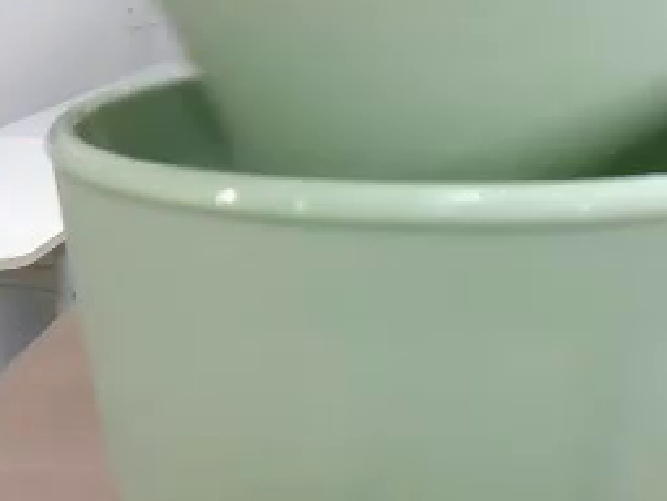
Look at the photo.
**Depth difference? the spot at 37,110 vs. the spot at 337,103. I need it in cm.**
In this image, the spot at 37,110 is behind the spot at 337,103 by roughly 273.5 centimetres.

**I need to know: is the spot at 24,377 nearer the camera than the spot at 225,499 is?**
no

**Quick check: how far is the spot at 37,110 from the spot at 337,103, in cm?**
The real-world distance between the spot at 37,110 and the spot at 337,103 is approximately 291.4 centimetres.

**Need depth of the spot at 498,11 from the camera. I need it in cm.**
The z-distance from the camera to the spot at 498,11 is 7.4 centimetres.

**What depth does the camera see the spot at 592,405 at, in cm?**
The depth of the spot at 592,405 is 6.6 centimetres.

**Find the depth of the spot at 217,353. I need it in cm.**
The spot at 217,353 has a depth from the camera of 6.9 centimetres.

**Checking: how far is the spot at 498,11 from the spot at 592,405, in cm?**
The actual distance between the spot at 498,11 and the spot at 592,405 is close to 3.2 centimetres.

